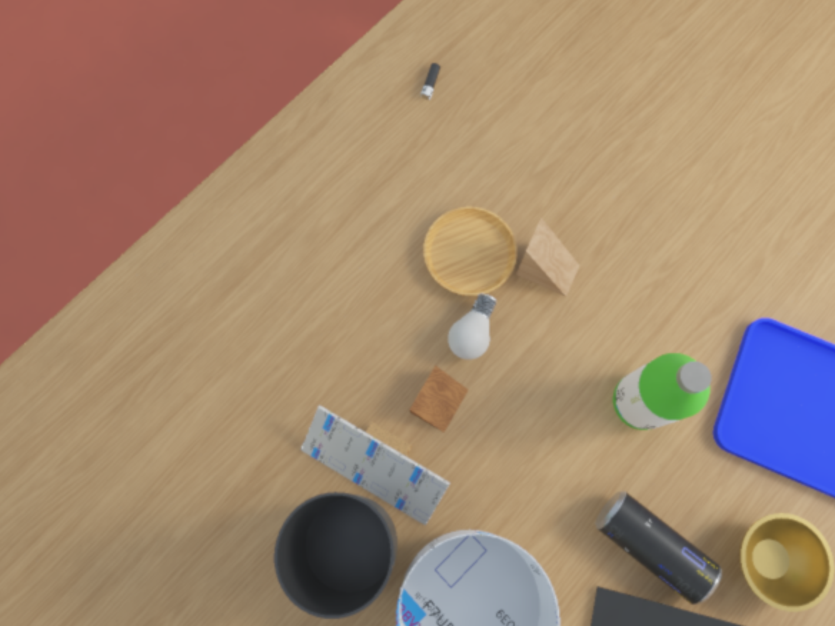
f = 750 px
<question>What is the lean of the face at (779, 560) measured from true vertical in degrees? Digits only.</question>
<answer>90</answer>
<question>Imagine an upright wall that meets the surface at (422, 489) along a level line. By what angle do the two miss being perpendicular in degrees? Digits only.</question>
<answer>45</answer>
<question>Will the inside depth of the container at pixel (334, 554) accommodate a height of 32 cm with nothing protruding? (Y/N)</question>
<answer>N</answer>
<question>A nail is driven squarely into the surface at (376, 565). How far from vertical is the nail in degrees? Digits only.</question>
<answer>1</answer>
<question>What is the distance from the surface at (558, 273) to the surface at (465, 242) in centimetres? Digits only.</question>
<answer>12</answer>
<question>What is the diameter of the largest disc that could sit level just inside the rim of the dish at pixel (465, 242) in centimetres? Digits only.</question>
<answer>11</answer>
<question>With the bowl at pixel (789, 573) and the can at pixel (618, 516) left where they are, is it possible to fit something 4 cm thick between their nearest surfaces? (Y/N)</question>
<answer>N</answer>
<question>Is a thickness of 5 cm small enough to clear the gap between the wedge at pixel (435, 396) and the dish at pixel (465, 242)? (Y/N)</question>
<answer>Y</answer>
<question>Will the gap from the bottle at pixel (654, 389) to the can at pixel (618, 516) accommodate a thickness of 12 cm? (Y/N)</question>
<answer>N</answer>
